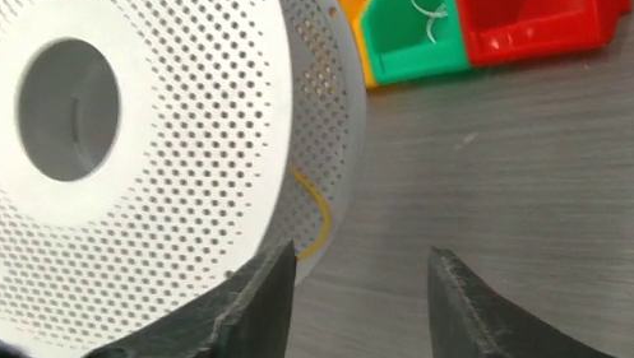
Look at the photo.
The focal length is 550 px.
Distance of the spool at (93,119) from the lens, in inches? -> Roughly 9.4 inches.
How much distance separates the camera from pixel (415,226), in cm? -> Roughly 46.3 centimeters.
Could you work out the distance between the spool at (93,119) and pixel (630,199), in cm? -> Roughly 30.9 centimeters.
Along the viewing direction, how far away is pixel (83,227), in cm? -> Roughly 21.4 centimeters.
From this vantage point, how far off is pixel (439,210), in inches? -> Roughly 17.8 inches.
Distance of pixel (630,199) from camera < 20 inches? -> Yes.
